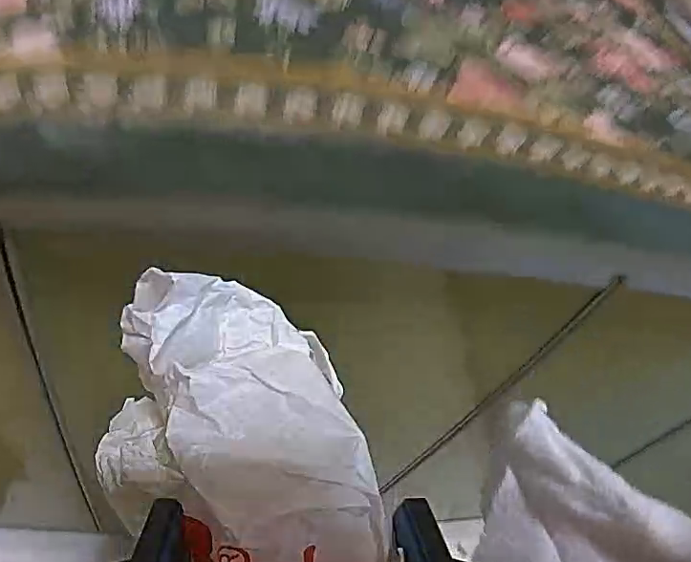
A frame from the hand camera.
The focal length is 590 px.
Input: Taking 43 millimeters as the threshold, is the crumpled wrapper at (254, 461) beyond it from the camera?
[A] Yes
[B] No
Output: [A]
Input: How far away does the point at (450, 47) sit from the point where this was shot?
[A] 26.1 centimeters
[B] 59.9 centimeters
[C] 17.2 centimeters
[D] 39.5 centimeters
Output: [A]
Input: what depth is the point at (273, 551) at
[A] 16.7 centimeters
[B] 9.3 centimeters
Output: [B]
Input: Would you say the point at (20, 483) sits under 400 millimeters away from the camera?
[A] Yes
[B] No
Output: [B]
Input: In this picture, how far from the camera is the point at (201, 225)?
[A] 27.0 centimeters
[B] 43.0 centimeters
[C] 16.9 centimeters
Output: [A]
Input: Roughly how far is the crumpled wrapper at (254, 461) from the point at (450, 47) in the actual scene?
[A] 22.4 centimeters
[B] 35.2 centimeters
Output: [A]
